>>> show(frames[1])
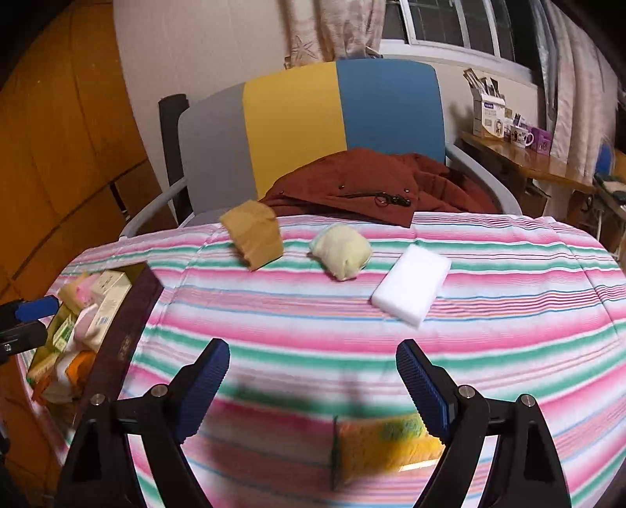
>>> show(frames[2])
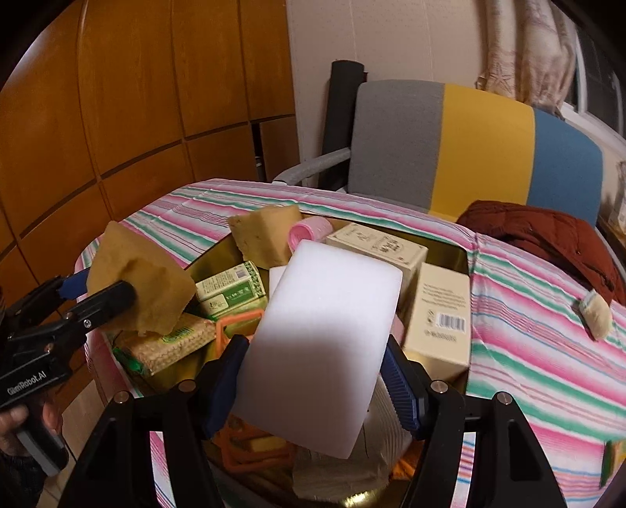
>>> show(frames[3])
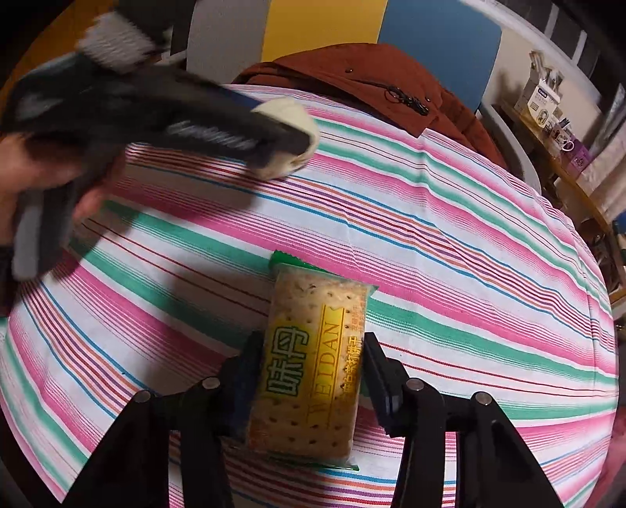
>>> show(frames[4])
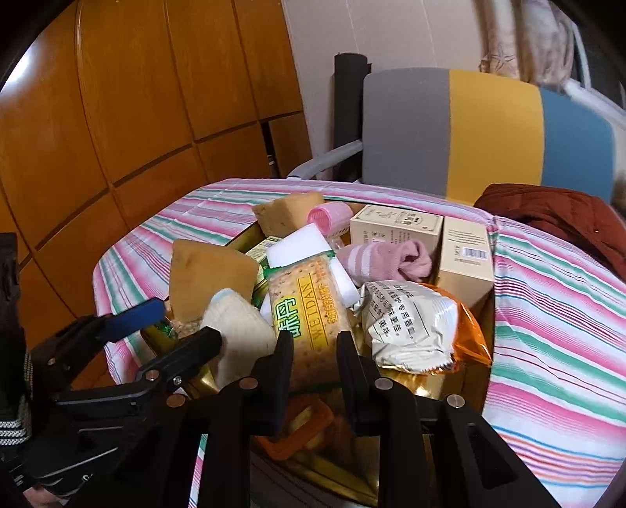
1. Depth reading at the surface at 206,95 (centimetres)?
Around 73.2cm
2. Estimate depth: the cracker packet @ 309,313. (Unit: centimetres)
Around 15.3cm
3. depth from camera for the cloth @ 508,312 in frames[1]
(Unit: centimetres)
Around 20.5cm
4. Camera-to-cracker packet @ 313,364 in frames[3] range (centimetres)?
Around 10.3cm
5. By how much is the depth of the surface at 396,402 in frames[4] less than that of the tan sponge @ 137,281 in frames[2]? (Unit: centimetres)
5.3cm
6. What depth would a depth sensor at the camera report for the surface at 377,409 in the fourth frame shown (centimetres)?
Around 7.4cm
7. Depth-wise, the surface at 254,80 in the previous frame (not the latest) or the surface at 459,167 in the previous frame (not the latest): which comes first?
The surface at 459,167 in the previous frame (not the latest)
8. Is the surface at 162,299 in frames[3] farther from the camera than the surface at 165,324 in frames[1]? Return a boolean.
False
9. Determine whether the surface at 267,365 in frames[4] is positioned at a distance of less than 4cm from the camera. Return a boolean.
False
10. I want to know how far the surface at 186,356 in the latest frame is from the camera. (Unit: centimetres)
Around 10.2cm
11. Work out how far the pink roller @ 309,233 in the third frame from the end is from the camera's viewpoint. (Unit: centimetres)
Around 25.7cm
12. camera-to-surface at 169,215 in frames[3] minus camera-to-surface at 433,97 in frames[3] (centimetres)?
Around -6.8cm
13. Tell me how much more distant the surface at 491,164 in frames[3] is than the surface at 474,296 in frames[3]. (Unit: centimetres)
Around 9.1cm
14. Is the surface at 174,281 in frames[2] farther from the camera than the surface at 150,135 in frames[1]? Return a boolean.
False
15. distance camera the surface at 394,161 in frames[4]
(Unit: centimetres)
Around 86.6cm
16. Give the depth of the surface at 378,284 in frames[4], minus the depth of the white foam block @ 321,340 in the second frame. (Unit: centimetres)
7.2cm
